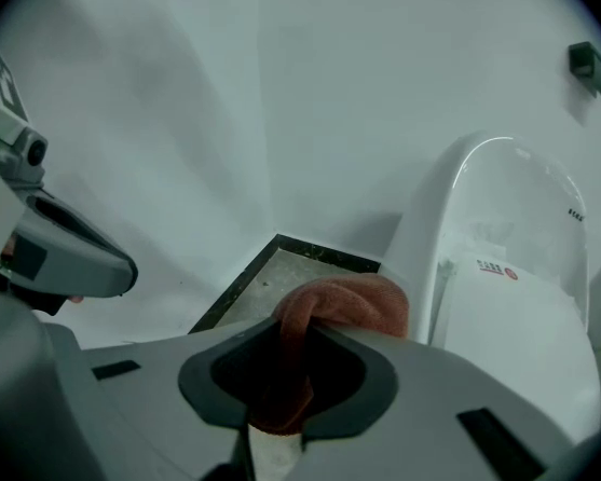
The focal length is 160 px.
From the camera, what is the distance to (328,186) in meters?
0.570

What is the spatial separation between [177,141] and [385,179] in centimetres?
58.8

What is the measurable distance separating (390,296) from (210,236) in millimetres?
489

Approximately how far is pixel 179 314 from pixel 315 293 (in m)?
0.501

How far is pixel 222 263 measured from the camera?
0.528 m

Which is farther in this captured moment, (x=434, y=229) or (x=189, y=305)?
(x=189, y=305)

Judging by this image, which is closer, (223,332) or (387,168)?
(223,332)

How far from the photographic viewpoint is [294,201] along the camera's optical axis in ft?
2.185

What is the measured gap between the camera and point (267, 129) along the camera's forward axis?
1.748ft

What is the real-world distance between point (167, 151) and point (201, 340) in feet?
1.322

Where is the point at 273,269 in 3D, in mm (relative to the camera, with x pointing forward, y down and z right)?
(743, 133, -125)

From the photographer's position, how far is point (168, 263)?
344 mm

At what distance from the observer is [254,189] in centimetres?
58.6

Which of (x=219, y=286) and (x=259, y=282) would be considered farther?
(x=259, y=282)

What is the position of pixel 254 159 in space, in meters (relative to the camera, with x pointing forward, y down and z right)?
(0.538, -0.296, -0.167)

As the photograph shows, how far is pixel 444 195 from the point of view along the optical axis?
15.3 centimetres

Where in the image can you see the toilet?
[510, 243]

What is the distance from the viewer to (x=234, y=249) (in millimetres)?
571
